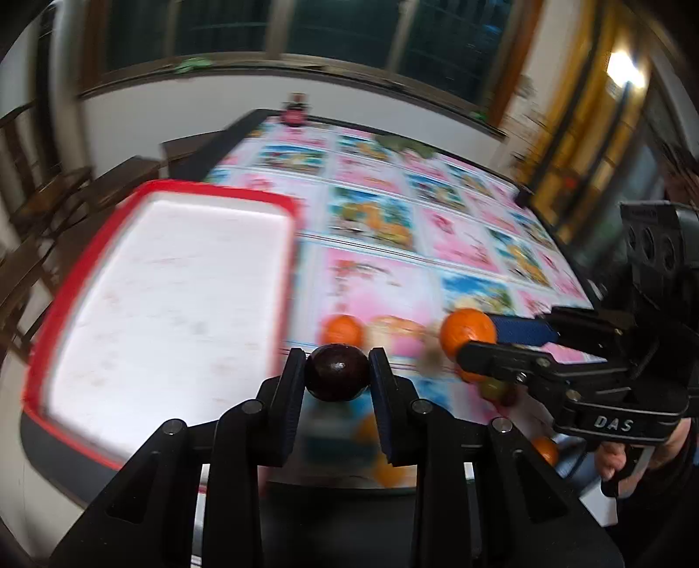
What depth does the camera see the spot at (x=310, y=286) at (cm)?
It's roughly 26.6 centimeters from the lens.
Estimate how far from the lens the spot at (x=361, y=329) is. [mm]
Roughly 215 millimeters.
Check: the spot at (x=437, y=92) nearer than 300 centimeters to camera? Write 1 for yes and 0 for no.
1
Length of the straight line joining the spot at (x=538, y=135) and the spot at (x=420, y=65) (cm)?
Roughly 86.7 centimeters in a straight line.
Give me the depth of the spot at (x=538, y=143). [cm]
Roughly 117.1 centimeters.
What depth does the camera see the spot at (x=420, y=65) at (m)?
The camera is 1.108 meters from the spot at (x=420, y=65).
